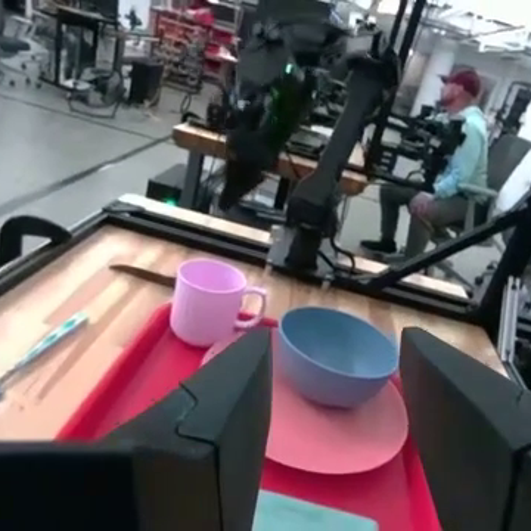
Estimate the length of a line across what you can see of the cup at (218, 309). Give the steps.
Real size: about 10.4 cm
Edges: (212, 344), (226, 264)
Apparent size = sqrt((226 - 212)^2 + (344 - 264)^2) = 81 px
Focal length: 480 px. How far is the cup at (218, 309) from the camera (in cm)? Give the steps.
Depth = focal length * real size / apparent size = 480 * 10.4 / 81 = 61.6 cm
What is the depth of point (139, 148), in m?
4.402
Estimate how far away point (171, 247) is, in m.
0.871
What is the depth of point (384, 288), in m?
0.887
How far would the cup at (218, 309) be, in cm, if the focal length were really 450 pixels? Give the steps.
Depth = focal length * real size / apparent size = 450 * 10.4 / 81 = 57.8 cm
